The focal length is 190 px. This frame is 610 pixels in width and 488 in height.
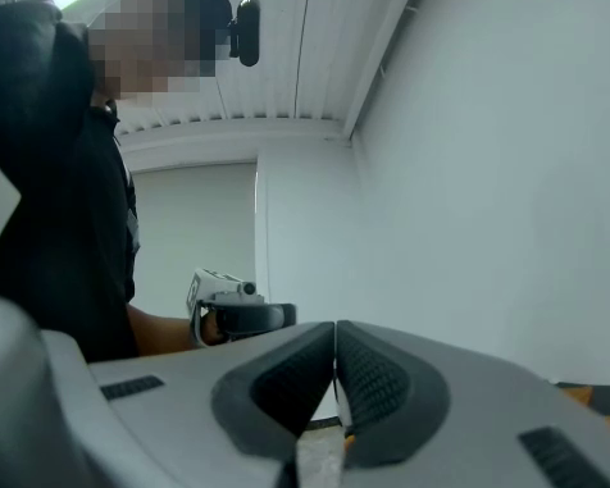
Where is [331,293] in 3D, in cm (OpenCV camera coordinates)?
(19.7, 38.8, 147.1)

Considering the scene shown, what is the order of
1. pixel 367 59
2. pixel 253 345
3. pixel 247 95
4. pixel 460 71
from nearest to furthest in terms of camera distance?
pixel 253 345, pixel 460 71, pixel 367 59, pixel 247 95

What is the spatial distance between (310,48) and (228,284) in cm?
171.4

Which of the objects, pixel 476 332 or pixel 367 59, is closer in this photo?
pixel 476 332

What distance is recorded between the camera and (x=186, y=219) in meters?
1.704

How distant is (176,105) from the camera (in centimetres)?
144.2

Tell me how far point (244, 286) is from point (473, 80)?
112.3 cm

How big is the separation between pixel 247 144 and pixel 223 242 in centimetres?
97.9

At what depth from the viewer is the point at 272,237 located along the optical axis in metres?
1.547

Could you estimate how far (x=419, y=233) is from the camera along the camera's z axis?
1032 millimetres

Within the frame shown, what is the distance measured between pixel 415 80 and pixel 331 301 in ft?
5.434

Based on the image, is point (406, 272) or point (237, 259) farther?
point (237, 259)

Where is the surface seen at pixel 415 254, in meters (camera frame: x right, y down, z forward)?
(0.675, 0.073, 1.072)

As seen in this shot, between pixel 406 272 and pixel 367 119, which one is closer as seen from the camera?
pixel 406 272

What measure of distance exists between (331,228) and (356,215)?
0.266m

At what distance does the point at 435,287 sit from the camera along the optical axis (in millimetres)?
915

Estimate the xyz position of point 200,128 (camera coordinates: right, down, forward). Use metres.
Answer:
(-1.067, -1.106, 1.646)

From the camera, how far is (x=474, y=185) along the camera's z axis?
61.9 centimetres

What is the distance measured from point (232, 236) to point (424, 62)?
1.916 meters

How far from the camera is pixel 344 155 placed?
1802 millimetres

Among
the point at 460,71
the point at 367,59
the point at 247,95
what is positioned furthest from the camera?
the point at 247,95

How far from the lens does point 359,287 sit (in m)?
1.494

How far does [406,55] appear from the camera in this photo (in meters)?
0.840
